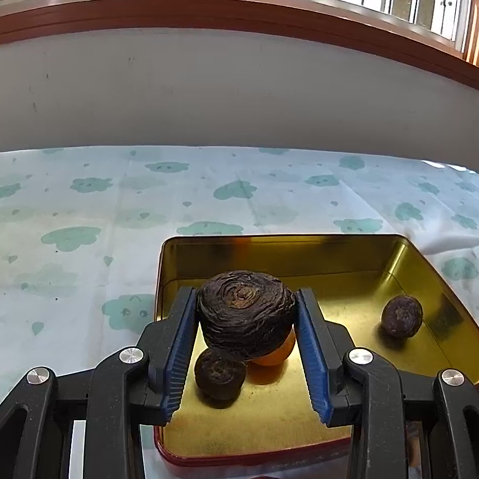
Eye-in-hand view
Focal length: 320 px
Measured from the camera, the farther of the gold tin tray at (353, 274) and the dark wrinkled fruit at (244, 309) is the gold tin tray.
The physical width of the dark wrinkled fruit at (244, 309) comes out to 1.4 inches.
